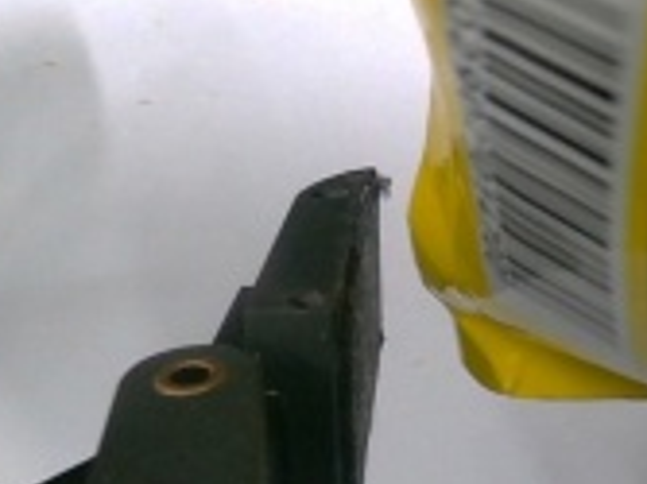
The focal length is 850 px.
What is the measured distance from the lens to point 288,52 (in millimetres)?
272

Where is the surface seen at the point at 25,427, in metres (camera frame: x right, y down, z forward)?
(-0.068, 0.043, 0.211)

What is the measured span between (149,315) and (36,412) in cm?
3.3

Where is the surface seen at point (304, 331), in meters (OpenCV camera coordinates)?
(-0.001, 0.008, 0.077)

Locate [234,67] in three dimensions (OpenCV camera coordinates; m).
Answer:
(-0.027, -0.056, 0.273)

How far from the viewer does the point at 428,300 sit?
202 mm

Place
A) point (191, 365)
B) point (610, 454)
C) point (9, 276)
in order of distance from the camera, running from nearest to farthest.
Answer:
point (191, 365)
point (610, 454)
point (9, 276)

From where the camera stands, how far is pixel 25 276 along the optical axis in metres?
0.241

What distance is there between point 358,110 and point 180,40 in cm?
7.6

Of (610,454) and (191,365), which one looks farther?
(610,454)

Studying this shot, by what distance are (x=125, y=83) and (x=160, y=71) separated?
1.2cm

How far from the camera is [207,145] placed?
255 millimetres

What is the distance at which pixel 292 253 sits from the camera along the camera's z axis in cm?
8.8

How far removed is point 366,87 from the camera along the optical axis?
254 millimetres

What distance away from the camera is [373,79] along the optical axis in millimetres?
255

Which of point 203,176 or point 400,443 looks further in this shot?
point 203,176

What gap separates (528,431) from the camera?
177mm

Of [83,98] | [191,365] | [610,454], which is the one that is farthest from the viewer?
[83,98]

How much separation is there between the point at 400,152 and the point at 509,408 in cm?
8.3

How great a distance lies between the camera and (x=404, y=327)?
0.200 m

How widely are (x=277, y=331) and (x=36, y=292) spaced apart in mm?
174

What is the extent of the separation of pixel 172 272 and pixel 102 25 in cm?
12.0
